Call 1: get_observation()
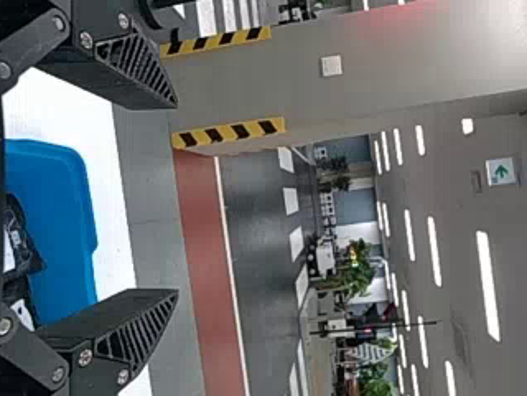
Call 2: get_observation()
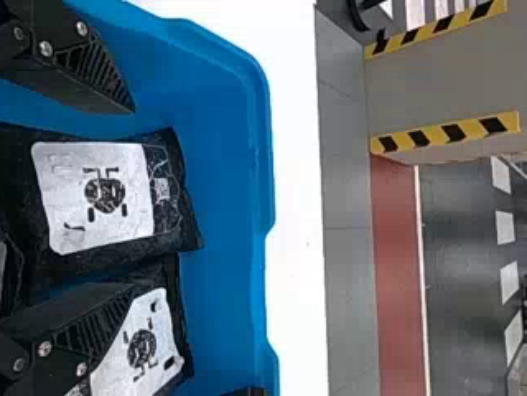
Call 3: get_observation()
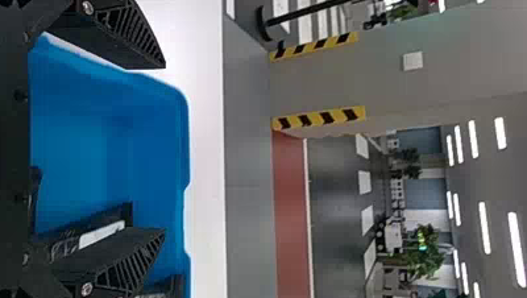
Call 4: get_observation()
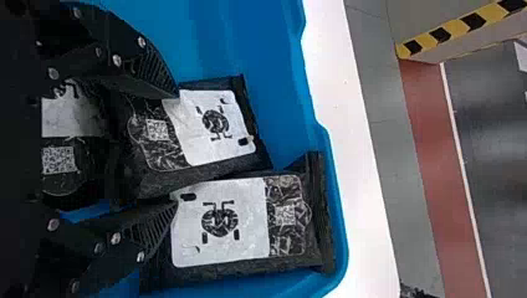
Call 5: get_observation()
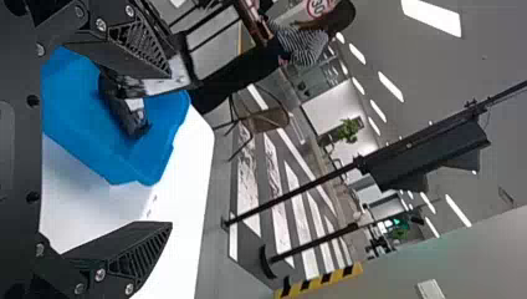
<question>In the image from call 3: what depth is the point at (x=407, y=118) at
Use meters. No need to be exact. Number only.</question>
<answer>2.3</answer>
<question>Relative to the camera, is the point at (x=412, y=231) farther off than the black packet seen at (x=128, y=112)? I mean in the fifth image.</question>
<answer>Yep.</answer>
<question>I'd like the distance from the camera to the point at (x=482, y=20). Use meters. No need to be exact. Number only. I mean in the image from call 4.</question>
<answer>1.7</answer>
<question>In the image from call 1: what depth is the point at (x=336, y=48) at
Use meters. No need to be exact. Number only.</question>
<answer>2.3</answer>
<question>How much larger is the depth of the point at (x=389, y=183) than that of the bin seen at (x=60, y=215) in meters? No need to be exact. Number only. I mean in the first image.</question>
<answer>6.4</answer>
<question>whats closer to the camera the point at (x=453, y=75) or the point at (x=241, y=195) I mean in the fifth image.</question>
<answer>point at (x=241, y=195)</answer>
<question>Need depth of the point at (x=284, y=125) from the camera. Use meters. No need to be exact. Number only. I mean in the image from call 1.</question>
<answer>2.4</answer>
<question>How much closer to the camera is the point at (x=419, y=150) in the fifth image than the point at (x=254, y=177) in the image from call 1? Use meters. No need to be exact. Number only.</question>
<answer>3.0</answer>
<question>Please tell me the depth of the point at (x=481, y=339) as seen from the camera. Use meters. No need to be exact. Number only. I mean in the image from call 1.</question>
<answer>3.9</answer>
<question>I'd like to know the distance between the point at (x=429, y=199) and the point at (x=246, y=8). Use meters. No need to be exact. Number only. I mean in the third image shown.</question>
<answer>7.7</answer>
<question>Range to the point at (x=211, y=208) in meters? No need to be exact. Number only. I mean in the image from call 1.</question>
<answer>3.1</answer>
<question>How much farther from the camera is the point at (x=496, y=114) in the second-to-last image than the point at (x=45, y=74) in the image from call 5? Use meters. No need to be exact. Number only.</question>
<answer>3.0</answer>
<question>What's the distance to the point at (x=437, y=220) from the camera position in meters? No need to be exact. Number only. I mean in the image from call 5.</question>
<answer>6.2</answer>
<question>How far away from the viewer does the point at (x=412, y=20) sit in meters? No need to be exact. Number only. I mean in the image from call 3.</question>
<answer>2.1</answer>
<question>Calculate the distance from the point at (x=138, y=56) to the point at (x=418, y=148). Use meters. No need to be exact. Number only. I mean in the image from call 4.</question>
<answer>2.3</answer>
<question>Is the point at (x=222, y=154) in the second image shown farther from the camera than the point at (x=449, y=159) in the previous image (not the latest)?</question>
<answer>Nope.</answer>
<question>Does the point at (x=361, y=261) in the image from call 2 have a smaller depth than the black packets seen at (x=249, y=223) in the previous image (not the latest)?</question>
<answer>Nope.</answer>
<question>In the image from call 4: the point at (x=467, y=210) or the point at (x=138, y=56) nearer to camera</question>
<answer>point at (x=138, y=56)</answer>
